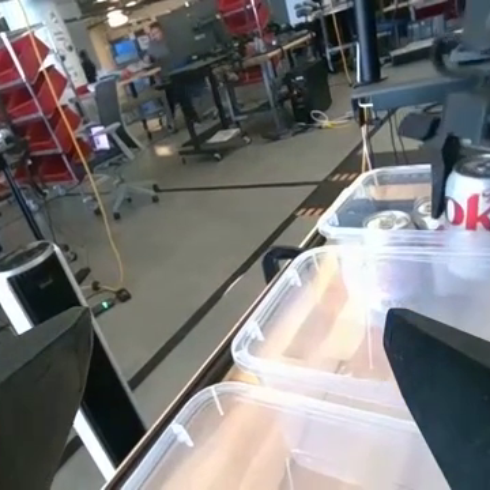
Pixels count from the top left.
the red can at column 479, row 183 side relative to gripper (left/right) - right
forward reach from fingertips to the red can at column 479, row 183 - 30.5 cm
